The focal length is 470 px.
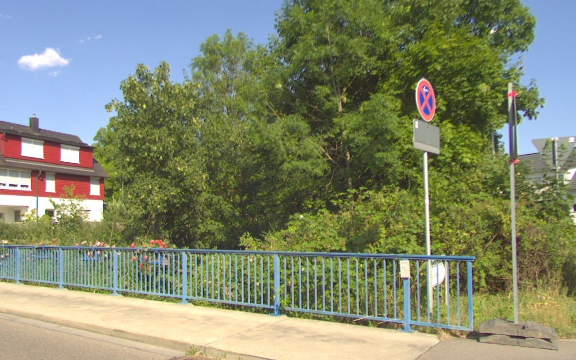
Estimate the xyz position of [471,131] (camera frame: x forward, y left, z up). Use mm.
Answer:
(13448, -4879, 1250)

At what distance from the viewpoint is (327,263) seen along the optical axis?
8276mm

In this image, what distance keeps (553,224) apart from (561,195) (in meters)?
0.99

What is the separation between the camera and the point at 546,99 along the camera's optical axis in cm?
1609

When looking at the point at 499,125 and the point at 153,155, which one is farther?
the point at 153,155

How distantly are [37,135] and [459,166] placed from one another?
3700cm

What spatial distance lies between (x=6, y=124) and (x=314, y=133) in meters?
32.5

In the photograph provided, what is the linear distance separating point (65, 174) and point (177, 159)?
24008 millimetres

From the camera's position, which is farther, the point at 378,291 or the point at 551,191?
the point at 551,191

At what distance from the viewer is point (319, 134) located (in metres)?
16.3

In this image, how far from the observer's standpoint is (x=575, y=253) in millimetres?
8872

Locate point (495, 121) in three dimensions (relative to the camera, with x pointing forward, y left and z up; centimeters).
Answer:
(1369, -557, 153)

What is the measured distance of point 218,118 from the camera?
21939 millimetres

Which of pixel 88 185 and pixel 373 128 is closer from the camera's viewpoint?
pixel 373 128

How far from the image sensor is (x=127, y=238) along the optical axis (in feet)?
66.4

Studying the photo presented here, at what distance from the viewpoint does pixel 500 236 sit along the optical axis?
871cm

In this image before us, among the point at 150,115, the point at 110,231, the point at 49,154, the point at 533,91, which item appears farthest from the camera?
the point at 49,154

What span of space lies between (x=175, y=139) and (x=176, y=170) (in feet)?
5.34

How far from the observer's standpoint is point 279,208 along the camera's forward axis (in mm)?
15684

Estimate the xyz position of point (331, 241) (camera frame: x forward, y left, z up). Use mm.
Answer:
(9094, -798, -1146)

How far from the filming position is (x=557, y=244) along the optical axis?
8.54 m

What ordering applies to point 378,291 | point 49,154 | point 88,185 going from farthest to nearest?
point 88,185 > point 49,154 > point 378,291

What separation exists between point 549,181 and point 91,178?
37761 mm
